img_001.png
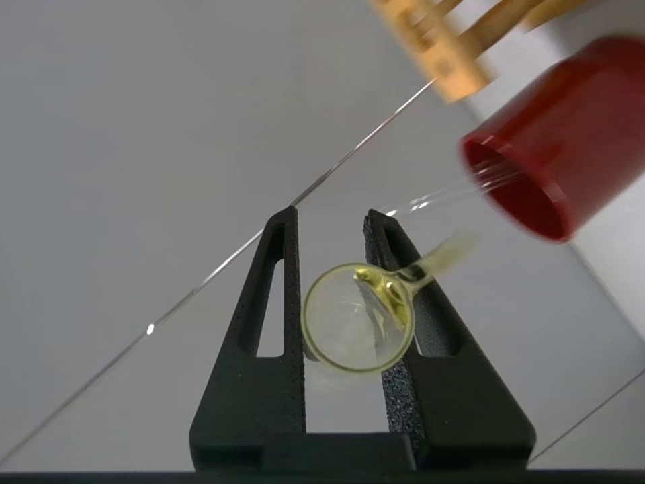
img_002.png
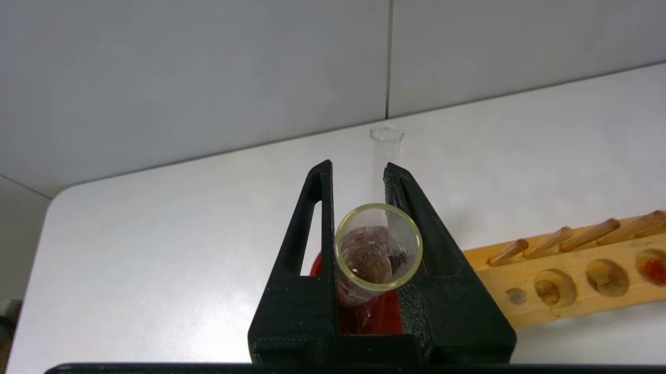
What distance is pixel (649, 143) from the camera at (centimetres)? It's 31.8cm away.
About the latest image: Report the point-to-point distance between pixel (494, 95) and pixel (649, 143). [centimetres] Roughly 14.7cm in a straight line.
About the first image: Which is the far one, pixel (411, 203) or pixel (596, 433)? I think pixel (596, 433).
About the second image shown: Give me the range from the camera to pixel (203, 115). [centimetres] 31.5cm from the camera.
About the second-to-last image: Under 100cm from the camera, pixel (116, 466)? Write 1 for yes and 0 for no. 1
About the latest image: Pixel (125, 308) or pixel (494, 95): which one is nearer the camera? The closer one is pixel (125, 308).
